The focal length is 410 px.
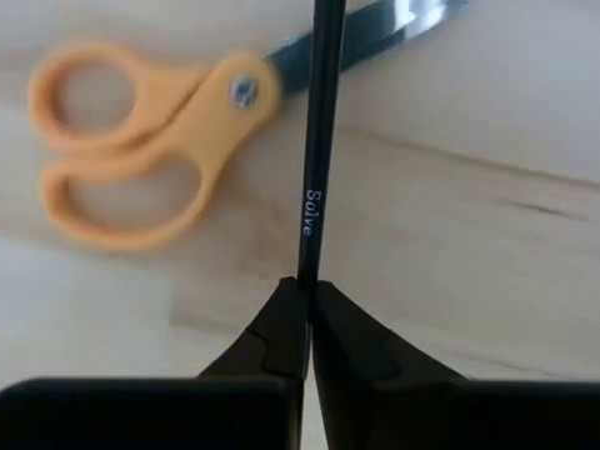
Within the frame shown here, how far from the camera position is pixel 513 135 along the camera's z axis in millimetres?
106

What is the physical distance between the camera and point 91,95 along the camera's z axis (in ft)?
0.355

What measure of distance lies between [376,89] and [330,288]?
0.051 metres

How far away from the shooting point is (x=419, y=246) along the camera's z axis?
0.120 meters

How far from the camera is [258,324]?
0.250 ft

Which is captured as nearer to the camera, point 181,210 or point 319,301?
point 319,301

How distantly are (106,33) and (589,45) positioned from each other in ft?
0.382

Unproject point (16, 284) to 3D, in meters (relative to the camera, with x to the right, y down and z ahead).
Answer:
(-0.100, 0.021, 0.136)

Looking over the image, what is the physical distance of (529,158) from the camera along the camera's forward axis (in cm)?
10.8

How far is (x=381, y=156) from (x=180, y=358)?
0.098 metres

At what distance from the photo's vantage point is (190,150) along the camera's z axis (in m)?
0.113

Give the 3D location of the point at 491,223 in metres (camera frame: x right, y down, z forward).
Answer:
(0.053, 0.000, 0.116)

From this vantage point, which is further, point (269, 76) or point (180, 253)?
point (180, 253)

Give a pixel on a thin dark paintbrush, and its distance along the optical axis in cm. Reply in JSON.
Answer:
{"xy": [316, 138], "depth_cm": 9.1}

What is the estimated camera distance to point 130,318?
0.138 m

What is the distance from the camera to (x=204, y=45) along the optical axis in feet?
0.334

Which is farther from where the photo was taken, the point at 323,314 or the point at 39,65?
the point at 39,65
